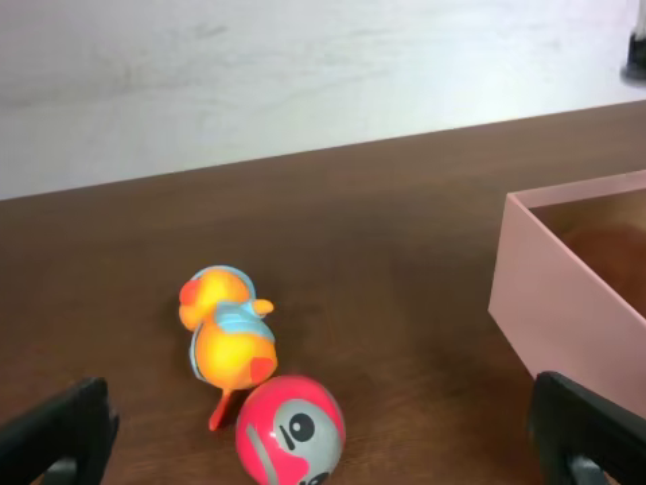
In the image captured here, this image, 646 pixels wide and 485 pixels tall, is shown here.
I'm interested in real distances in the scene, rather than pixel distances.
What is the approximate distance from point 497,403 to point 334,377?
4.09 inches

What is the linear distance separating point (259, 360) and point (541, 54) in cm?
58.1

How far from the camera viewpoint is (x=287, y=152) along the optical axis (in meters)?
0.627

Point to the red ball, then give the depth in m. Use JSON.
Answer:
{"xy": [288, 429], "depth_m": 0.213}

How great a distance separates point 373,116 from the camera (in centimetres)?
61.6

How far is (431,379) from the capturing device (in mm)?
285

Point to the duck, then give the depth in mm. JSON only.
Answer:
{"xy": [225, 337], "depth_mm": 273}

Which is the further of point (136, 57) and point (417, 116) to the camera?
point (417, 116)

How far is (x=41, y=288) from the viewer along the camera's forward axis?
0.417 meters

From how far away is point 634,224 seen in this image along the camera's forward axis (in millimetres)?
273

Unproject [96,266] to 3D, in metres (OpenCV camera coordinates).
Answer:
(-0.228, 0.024, 0.440)

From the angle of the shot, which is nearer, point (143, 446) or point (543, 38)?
point (143, 446)

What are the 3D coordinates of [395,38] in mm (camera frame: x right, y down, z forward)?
(94, -265, 565)

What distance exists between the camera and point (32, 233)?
51.0 cm

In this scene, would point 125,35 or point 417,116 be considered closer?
point 125,35

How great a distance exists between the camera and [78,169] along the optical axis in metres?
0.596

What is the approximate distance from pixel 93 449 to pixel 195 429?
20.4 cm

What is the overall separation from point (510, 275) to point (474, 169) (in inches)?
10.56

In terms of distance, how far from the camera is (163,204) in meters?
0.538
